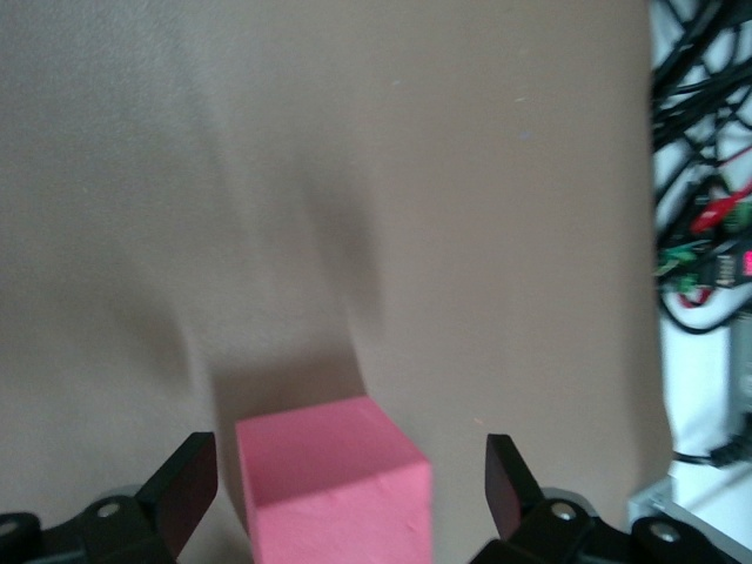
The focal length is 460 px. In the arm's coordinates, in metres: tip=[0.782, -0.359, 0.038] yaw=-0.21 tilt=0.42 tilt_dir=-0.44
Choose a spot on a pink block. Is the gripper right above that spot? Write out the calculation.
Pink block: pixel (337, 482)
Going straight down, the gripper lands at: (351, 459)
Gap right in the picture ≈ -0.010 m
Gap up in the picture ≈ 0.002 m
Picture right, in the arm's axes = (cos(yaw), sin(yaw)) = (cos(-0.21), sin(-0.21)) = (0.978, -0.208)
Picture up, in the arm's axes = (-sin(yaw), cos(yaw)) = (0.208, 0.978)
Move = gap right × picture right + gap up × picture up = -0.010 × (0.978, -0.208) + 0.002 × (0.208, 0.978) = (-0.009, 0.004) m
New position = tip + move = (0.782, -0.359) + (-0.009, 0.004) = (0.773, -0.355) m
Length of the move = √((-0.009)² + 0.004²) = 0.010 m
Lined up (within 0.02 m)? 0.010 < 0.02, so yes
